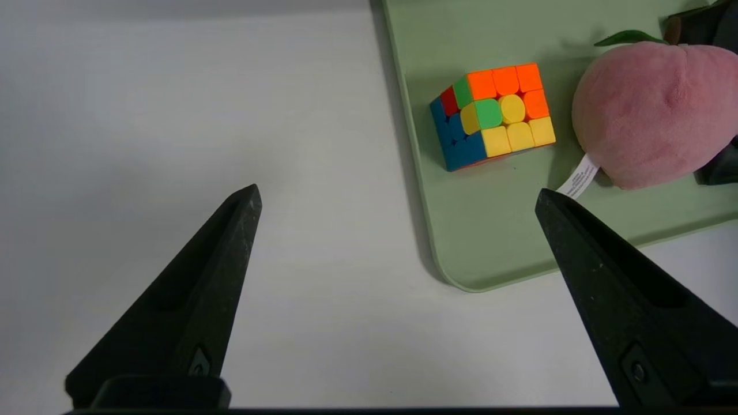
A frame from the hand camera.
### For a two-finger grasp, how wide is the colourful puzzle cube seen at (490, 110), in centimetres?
7.5 centimetres

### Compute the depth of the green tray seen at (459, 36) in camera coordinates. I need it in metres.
0.297 metres

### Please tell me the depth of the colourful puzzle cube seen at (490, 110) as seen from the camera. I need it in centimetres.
23.5 centimetres

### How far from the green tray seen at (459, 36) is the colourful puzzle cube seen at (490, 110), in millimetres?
98 millimetres

